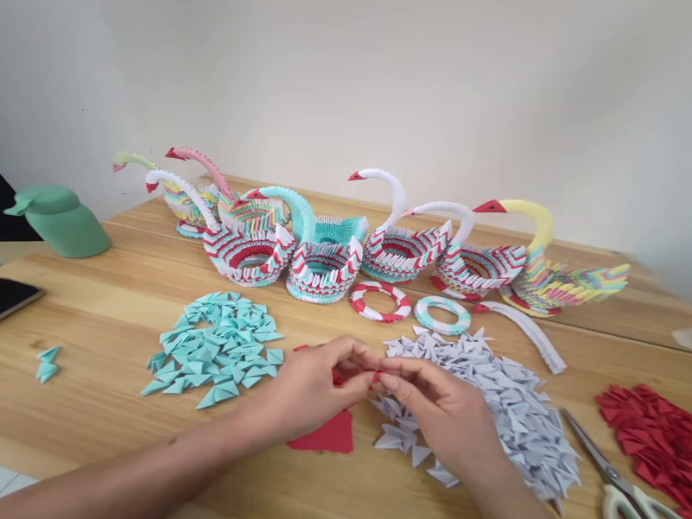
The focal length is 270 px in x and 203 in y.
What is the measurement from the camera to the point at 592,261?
73.6 cm

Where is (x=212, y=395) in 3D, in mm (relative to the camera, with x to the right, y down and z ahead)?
(-141, 190, 275)

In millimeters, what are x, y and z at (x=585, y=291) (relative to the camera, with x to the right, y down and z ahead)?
(357, 64, 449)

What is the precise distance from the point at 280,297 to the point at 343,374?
0.600 ft

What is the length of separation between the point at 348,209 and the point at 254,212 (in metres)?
0.34

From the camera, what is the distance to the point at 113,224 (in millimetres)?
494

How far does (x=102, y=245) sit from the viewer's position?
416mm

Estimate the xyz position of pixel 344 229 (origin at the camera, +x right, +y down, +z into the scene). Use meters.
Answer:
(-0.005, -0.077, 0.522)

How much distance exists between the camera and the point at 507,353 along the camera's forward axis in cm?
41.8

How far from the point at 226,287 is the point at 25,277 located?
0.29 meters

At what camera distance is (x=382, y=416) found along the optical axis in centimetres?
30.1

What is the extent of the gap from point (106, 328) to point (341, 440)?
1.074 ft

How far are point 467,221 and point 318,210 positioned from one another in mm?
464

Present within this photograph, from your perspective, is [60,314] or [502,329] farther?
[502,329]

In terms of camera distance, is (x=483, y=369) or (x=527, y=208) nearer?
(x=483, y=369)

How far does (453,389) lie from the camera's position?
0.24m

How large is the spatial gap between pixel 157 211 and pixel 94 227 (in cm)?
19.2

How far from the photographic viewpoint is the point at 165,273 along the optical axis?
41.8cm

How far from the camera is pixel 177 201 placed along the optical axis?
1.528ft

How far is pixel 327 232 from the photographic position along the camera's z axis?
52.8 cm
